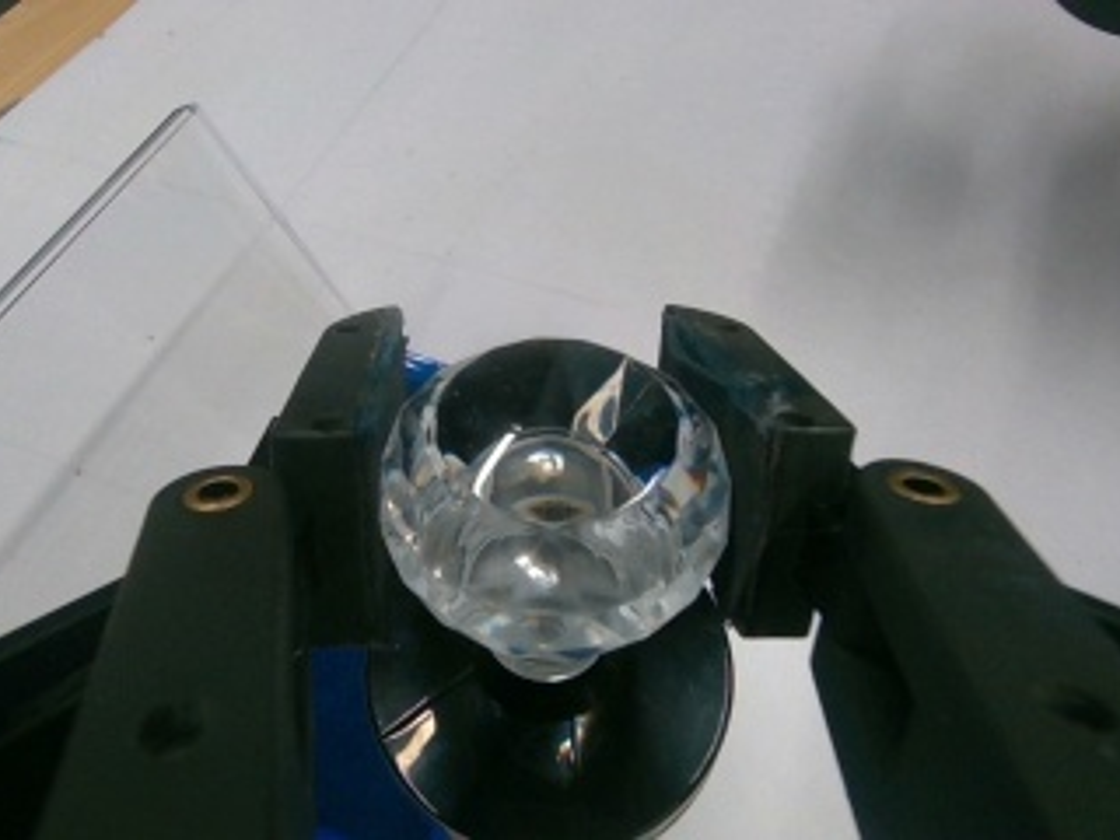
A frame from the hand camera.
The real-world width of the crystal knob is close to 4.1 centimetres.
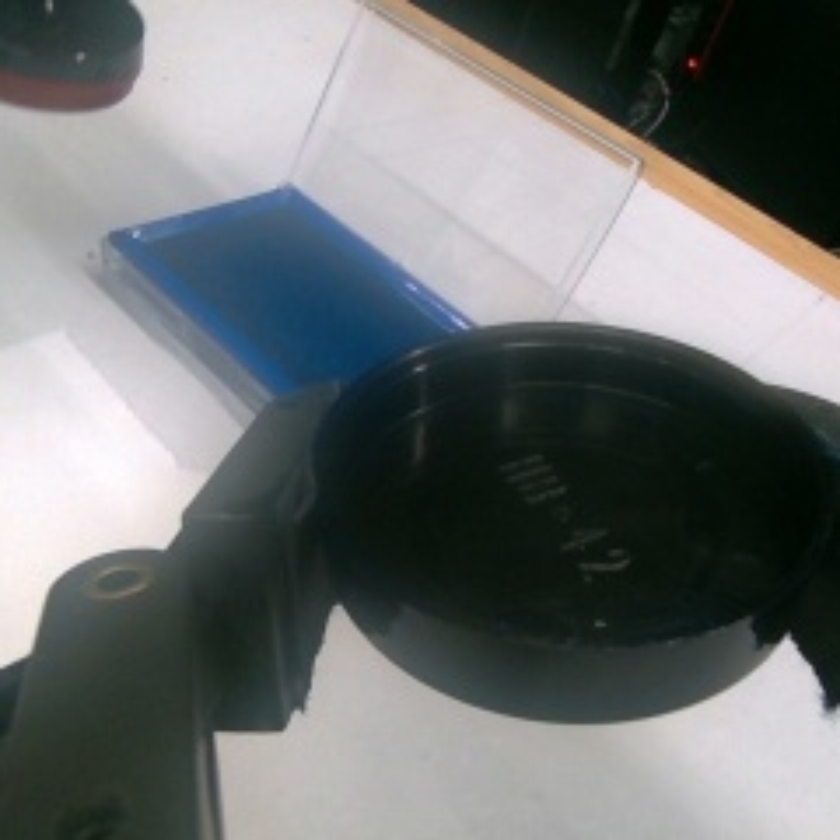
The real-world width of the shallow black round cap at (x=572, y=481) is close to 5.7 centimetres.
